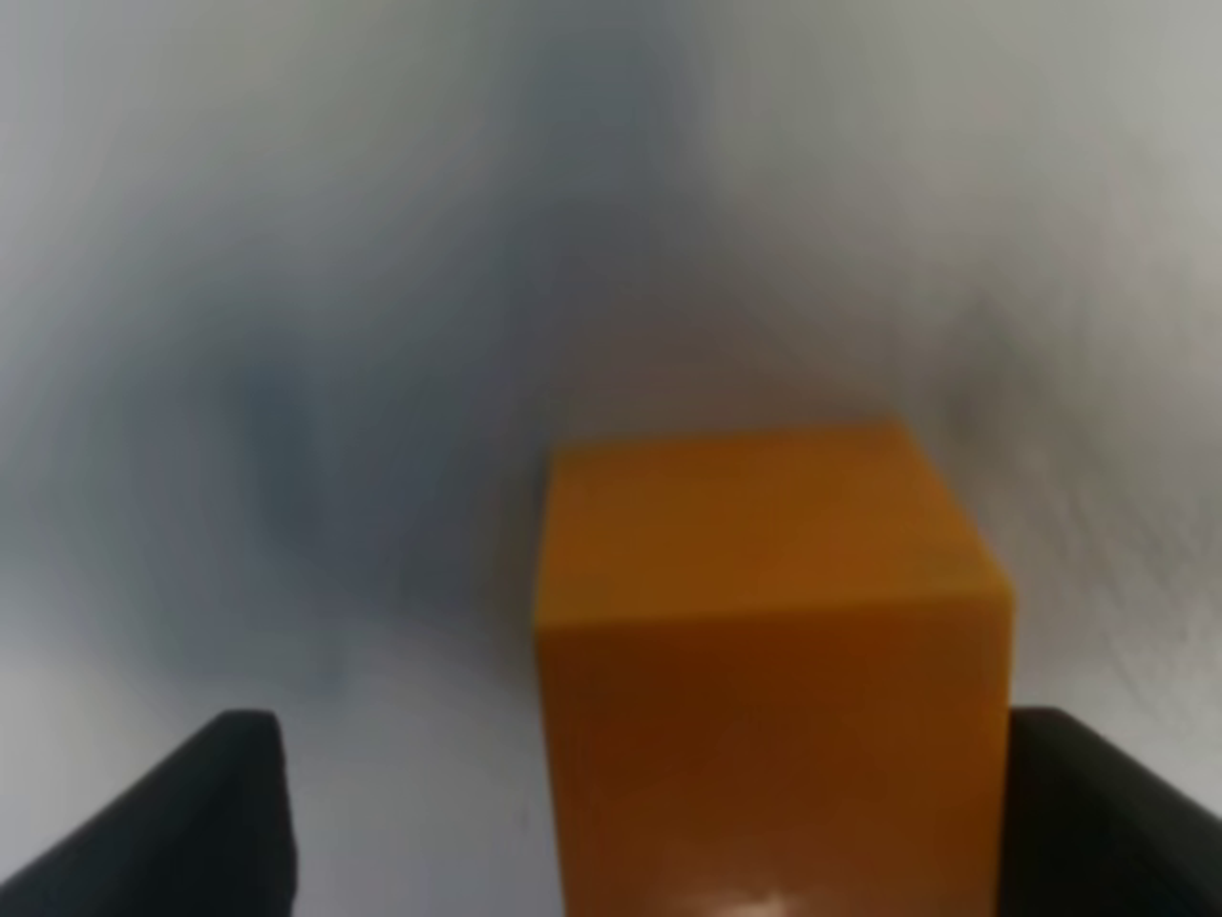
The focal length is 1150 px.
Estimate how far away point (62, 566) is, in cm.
14.1
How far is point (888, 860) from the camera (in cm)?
10.8
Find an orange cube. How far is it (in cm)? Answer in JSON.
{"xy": [774, 610], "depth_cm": 10.0}
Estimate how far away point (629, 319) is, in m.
0.130
